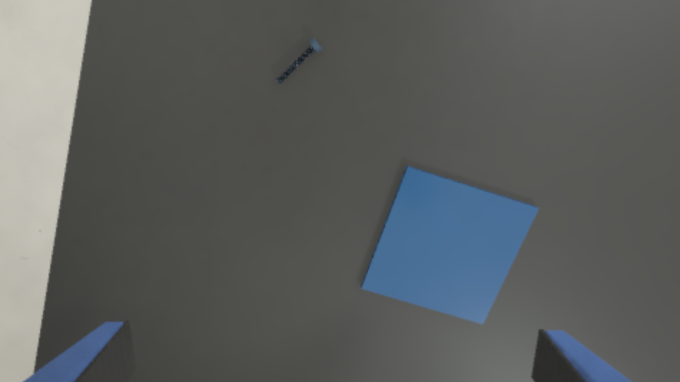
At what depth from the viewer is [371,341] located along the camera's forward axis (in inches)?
8.01

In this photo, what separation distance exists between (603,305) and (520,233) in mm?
59

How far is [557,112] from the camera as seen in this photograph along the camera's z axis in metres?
0.175

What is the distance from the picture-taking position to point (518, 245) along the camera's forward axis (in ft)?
0.616

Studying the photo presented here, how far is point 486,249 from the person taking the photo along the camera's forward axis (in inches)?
7.41

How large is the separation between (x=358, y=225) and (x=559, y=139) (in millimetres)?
93

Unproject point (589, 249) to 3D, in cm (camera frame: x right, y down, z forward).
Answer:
(11.4, 2.7, 19.2)

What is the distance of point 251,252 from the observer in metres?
0.189

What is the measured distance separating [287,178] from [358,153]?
33 mm

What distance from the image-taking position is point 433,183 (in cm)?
17.9

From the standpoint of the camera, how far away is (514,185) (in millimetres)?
183

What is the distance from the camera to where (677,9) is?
6.49 inches

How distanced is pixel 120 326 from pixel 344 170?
0.105 m

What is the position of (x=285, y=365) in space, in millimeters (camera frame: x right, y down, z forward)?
(-27, 88, 207)
